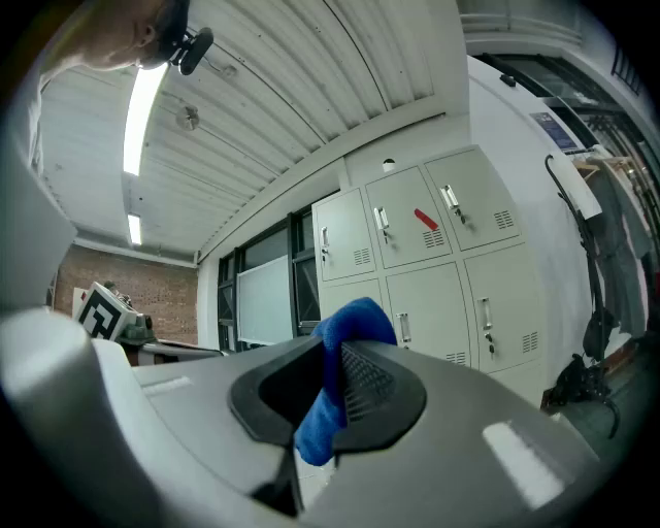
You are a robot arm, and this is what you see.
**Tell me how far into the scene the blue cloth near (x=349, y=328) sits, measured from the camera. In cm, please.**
9.8 cm.

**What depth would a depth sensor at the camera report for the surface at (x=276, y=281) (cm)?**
214.7 cm.

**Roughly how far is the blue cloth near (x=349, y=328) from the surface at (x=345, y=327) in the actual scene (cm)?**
0.2 cm.

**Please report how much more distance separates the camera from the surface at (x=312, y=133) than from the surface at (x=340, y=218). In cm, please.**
57.8 cm.

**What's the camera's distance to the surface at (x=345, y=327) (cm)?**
9.8 cm.

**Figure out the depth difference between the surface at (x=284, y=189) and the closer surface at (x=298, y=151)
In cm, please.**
25.2 cm.

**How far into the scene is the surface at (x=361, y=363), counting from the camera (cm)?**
7.7 cm.

